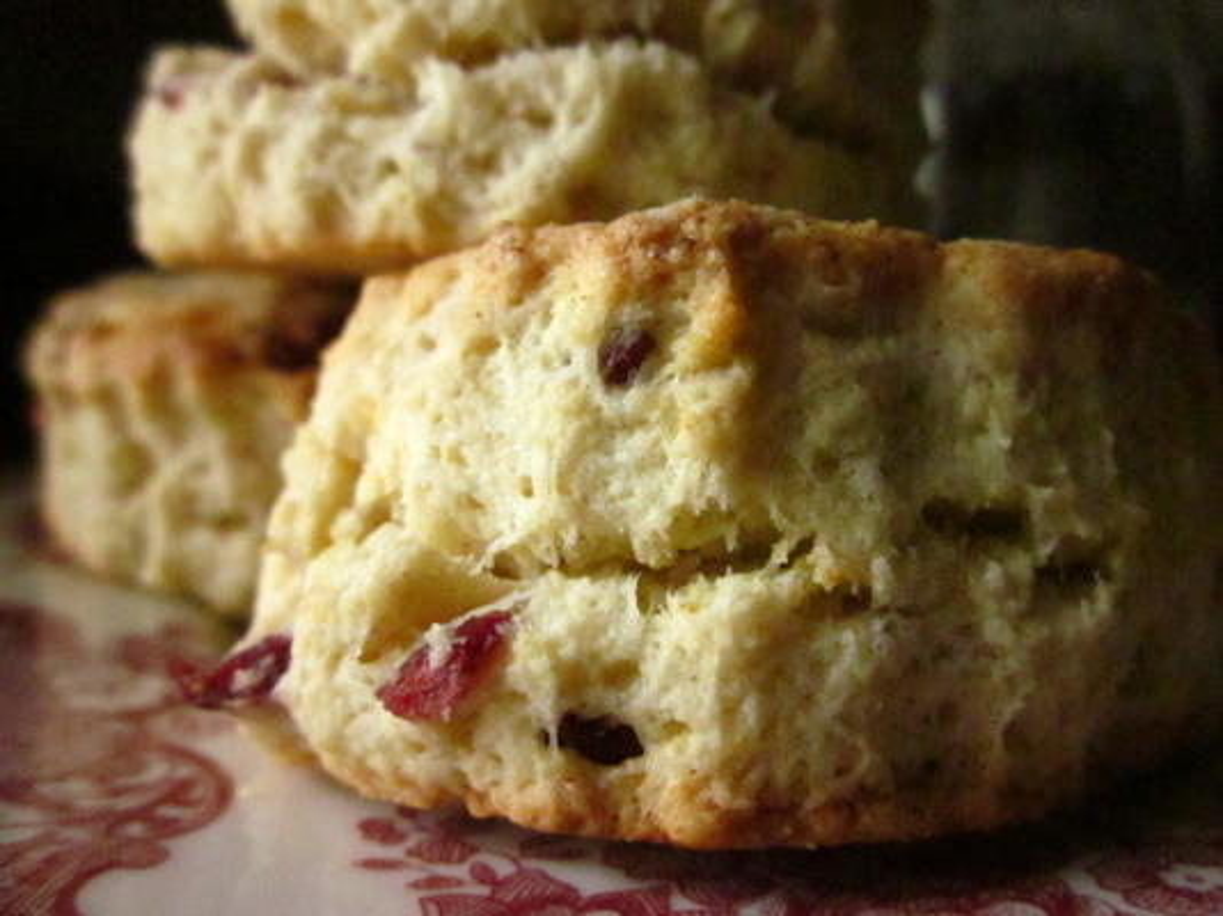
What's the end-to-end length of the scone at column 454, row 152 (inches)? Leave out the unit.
2.3
